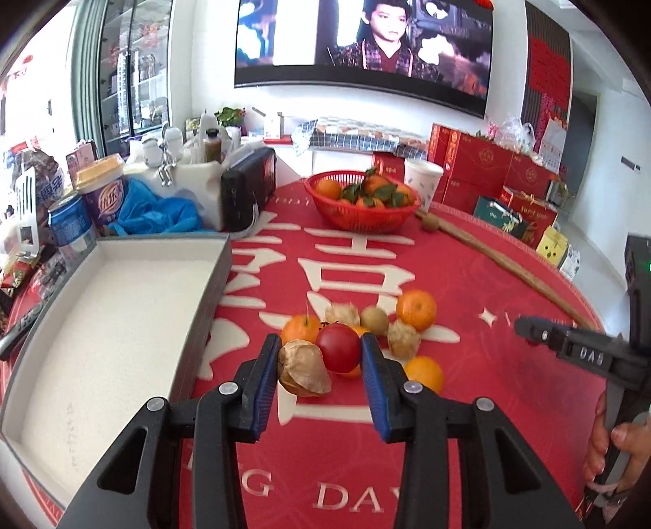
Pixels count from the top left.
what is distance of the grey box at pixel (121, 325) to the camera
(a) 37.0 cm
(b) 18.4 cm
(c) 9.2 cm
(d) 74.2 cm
b
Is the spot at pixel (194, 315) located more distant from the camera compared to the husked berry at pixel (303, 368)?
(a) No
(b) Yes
b
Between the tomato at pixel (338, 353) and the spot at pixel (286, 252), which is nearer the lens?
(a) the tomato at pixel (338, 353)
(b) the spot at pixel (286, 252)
a
